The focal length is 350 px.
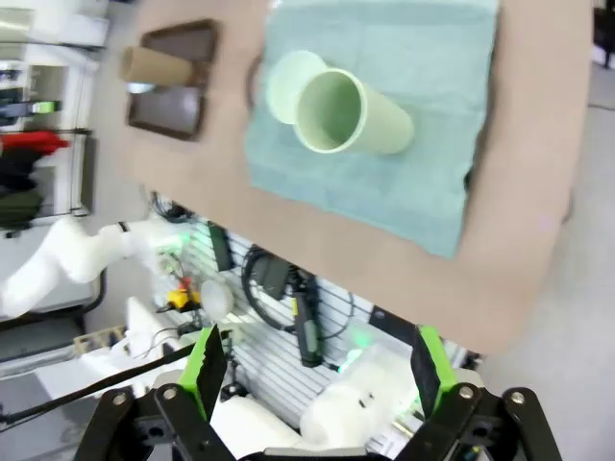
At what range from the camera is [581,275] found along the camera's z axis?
0.983 meters

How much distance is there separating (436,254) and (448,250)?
0.019 meters

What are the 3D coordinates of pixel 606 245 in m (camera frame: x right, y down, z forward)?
(1.031, 0.025, 0.908)

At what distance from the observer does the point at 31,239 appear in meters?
3.278

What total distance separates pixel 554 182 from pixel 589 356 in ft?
3.630

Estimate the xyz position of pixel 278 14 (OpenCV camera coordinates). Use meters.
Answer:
(-0.059, -0.392, 0.523)

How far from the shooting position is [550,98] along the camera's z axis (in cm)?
33.0

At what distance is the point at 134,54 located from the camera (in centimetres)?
57.5

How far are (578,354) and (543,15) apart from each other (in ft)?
4.040

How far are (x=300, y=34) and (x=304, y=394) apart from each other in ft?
2.673

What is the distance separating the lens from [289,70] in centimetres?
49.1

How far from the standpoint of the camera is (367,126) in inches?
12.66

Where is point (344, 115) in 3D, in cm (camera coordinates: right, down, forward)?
(4.1, -15.5, 42.1)

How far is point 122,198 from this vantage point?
9.340 feet

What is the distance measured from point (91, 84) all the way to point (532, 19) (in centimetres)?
443.6

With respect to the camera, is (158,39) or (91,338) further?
(91,338)

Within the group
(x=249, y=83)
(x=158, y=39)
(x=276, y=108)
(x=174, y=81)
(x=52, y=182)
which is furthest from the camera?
(x=52, y=182)

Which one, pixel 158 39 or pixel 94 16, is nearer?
pixel 158 39

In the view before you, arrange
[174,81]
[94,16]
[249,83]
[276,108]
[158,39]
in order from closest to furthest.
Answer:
[276,108] → [249,83] → [174,81] → [158,39] → [94,16]

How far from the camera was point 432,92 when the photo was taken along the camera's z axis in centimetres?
41.4

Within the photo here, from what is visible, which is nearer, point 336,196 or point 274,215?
point 336,196

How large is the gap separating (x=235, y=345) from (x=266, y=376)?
125 mm

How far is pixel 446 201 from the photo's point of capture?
41.1 centimetres
